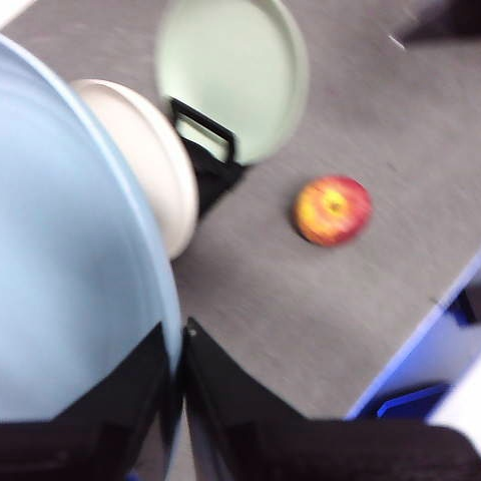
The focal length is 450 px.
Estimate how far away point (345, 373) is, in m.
0.450
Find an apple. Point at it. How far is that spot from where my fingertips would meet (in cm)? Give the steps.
Where the fingertips would meet: pixel (177, 333), depth ≈ 13.3 cm
Apple: pixel (332, 212), depth ≈ 46.2 cm
Ahead = object depth - fingertip depth = 46.2 - 13.3 = 32.9 cm
Right of the fingertips ≈ 15.6 cm
Down from the fingertips ≈ -5.6 cm
Distance = sqrt(ahead^2 + right^2 + down^2) = sqrt(32.9^2 + 15.6^2 + (-5.6)^2) = 36.8 cm
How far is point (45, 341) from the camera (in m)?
0.176
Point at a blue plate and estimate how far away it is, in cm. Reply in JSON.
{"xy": [11, 270], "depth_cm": 17.8}
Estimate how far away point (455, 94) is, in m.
0.563
